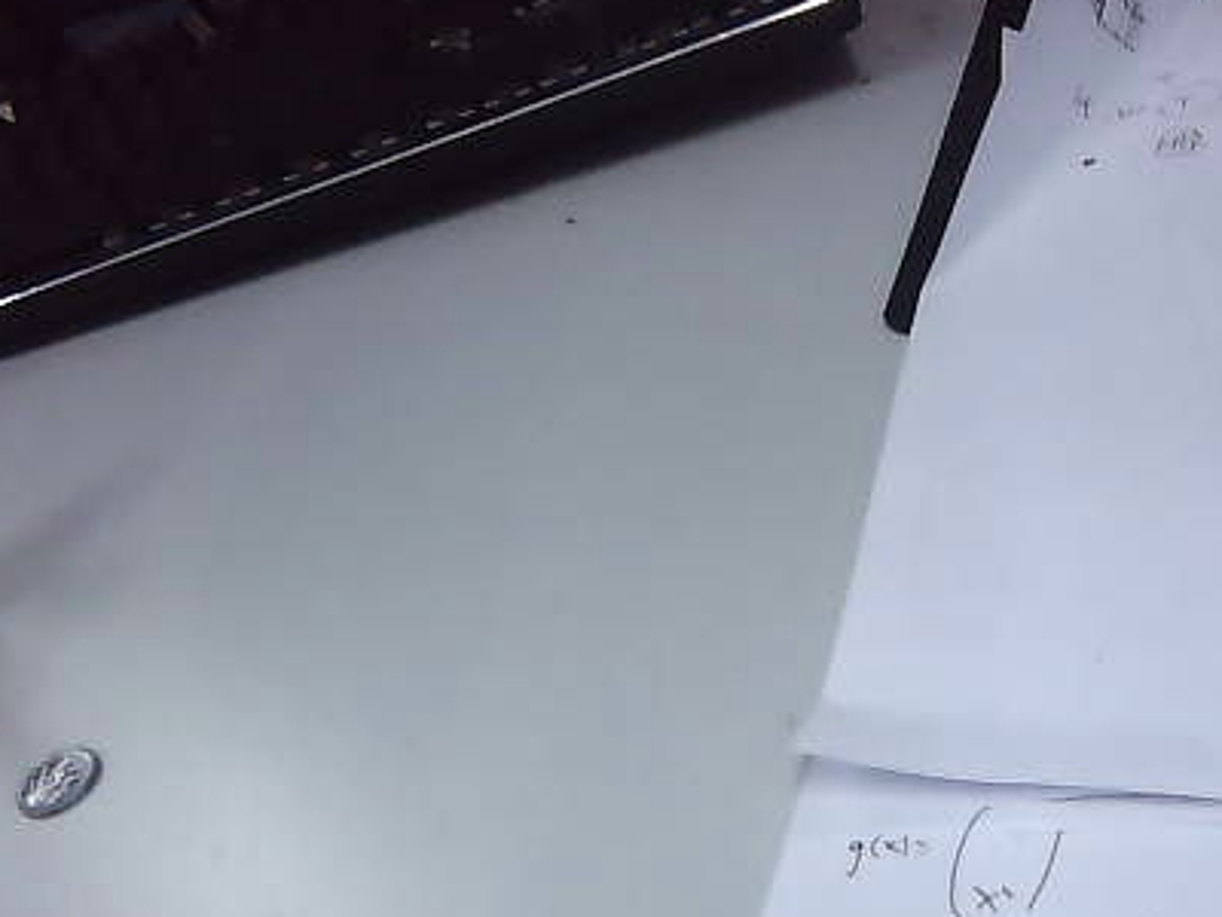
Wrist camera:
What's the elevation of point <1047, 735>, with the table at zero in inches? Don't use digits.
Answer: Zero inches
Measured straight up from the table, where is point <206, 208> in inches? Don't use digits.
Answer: One inch
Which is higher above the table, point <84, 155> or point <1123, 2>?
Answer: Point <84, 155>
